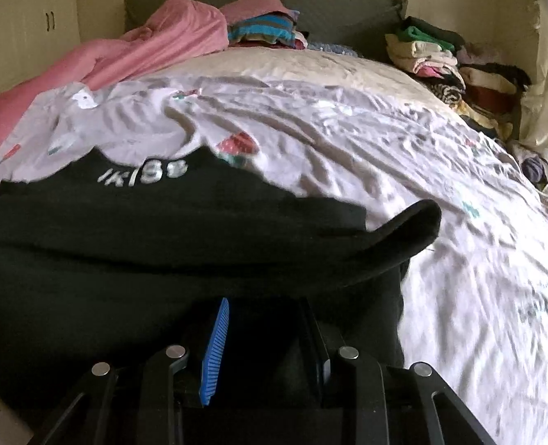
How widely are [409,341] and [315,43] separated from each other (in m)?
1.77

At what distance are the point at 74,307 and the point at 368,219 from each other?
221 millimetres

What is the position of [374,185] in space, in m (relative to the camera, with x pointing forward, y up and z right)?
(0.235, 0.038, 0.100)

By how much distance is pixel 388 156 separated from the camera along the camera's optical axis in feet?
0.94

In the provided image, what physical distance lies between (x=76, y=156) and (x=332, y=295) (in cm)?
33.0

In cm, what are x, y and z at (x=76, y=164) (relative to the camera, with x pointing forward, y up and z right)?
(20.3, 6.7, -20.9)

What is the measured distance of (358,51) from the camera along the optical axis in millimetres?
1401

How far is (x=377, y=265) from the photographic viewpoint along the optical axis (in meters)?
0.12

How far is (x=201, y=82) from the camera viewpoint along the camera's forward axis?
1.576ft

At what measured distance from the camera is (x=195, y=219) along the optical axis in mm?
140

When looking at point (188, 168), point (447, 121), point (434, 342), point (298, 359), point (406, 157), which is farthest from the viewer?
point (447, 121)

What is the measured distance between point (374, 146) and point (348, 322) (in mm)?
252

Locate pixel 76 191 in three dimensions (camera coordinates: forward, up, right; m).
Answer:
(0.174, 0.032, -0.176)

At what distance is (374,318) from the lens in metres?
0.12

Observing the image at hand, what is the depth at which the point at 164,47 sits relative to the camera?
744 mm

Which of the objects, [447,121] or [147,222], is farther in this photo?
[447,121]

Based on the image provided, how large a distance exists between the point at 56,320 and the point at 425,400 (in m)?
0.17

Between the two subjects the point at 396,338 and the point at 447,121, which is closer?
the point at 396,338

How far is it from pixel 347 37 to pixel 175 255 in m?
1.89

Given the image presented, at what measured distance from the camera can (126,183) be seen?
19.3 centimetres

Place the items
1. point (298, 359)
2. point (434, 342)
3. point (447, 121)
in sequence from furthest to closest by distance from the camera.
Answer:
point (447, 121) > point (434, 342) > point (298, 359)

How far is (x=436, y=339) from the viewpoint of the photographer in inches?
5.09

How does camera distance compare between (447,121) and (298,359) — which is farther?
(447,121)
